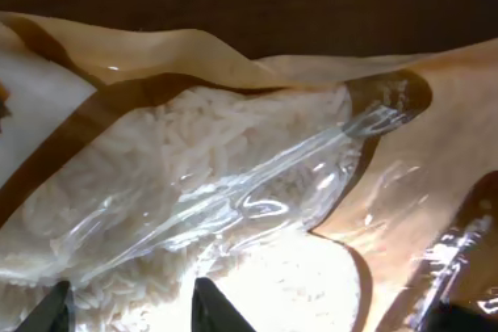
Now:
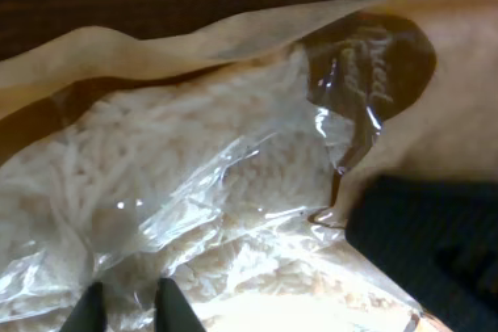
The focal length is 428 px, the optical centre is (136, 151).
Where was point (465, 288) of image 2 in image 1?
moved
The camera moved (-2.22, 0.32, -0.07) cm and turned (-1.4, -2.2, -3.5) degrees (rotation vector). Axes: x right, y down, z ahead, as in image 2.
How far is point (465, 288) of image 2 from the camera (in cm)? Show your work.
In image 1: it moved, so can't triangulate
Depth by eye ≈ 8.8 cm
